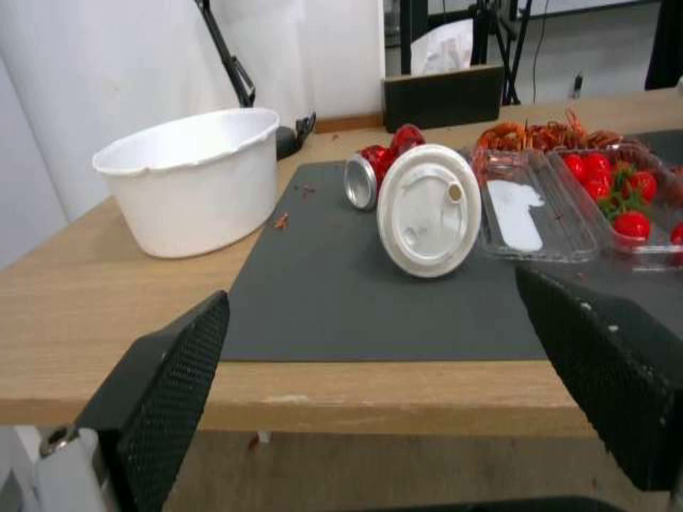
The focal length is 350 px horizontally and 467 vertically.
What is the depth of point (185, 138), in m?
0.541
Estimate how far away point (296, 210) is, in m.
0.478
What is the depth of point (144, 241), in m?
0.413
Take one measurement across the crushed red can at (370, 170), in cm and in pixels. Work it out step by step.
Actual span ≈ 13.2 cm
Opposite edges: (348, 199), (407, 124)
Apparent span = √((407 − 348)² + (199 − 124)²) = 95 px
